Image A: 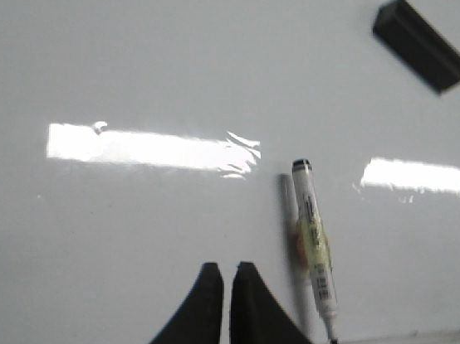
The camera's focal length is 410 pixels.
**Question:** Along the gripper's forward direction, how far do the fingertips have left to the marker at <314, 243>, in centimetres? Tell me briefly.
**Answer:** Estimated 16.2 centimeters.

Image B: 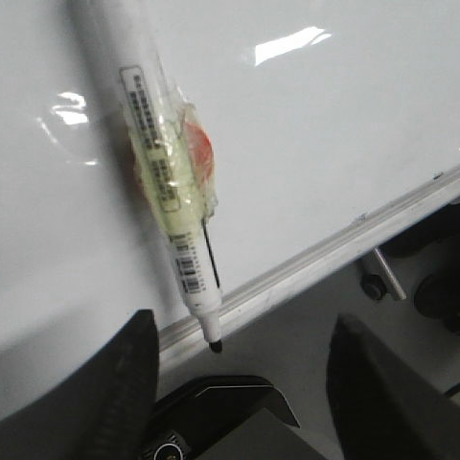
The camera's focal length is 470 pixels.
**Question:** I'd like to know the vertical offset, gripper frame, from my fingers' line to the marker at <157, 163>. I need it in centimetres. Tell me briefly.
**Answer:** The marker at <157, 163> is 3.3 centimeters up.

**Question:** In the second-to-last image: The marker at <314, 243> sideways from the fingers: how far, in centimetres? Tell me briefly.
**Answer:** Something like 6.4 centimeters to the right.

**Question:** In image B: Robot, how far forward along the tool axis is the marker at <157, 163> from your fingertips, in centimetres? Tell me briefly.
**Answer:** Around 5.0 centimeters to go.

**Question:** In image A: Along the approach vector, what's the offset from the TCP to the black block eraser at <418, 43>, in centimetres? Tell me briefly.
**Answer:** Approximately 37.5 centimeters.

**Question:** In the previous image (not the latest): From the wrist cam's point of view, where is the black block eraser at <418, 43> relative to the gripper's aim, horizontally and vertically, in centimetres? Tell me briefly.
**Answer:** Shift it 21.2 centimeters to the right and 4.9 centimeters up.

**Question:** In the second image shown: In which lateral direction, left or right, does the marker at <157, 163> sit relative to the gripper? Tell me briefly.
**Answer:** Looks like left.

